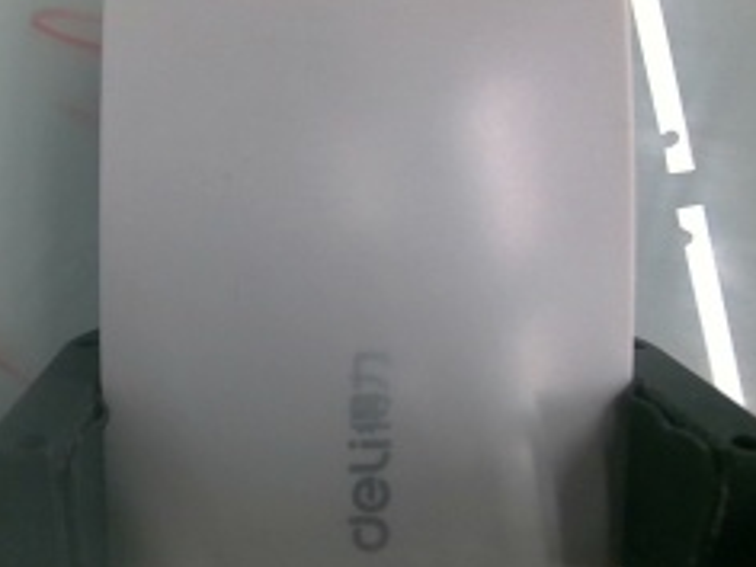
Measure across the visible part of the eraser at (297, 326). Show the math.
Physical span ≈ 5.6 cm
Endpoints: (100, 326), (632, 326)
Span in pixels = 632 - 100 = 532 px
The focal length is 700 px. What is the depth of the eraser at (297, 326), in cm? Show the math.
Distance = focal length · physical span / span in pixels = 700 · 5.6 / 532 = 7.4 cm
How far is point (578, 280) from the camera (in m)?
0.072
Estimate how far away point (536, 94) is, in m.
0.071
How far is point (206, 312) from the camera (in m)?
0.071
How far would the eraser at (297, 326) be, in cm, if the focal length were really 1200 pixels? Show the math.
Distance = focal length · physical span / span in pixels = 1200 · 5.6 / 532 = 12.6 cm
